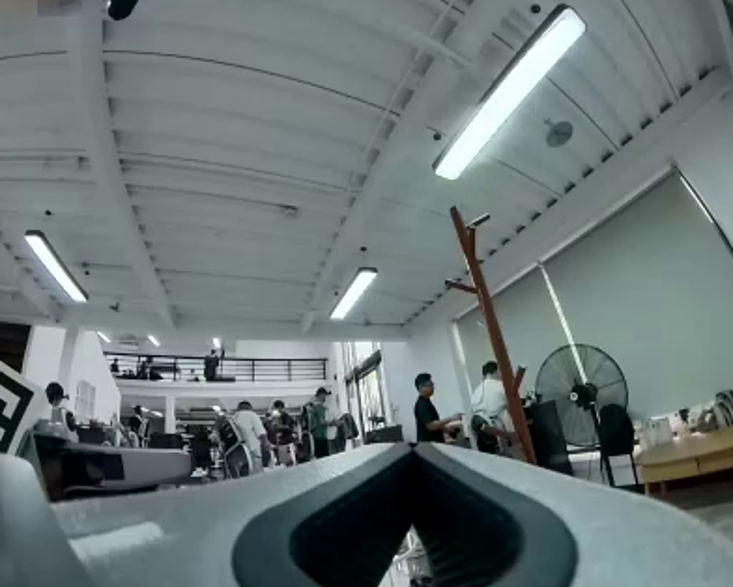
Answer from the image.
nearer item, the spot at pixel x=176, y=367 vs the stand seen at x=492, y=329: The stand seen at x=492, y=329
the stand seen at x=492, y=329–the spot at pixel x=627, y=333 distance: 8.0 ft
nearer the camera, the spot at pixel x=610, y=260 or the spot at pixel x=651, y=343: The spot at pixel x=651, y=343
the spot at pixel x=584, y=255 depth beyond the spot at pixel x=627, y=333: 1.6 ft
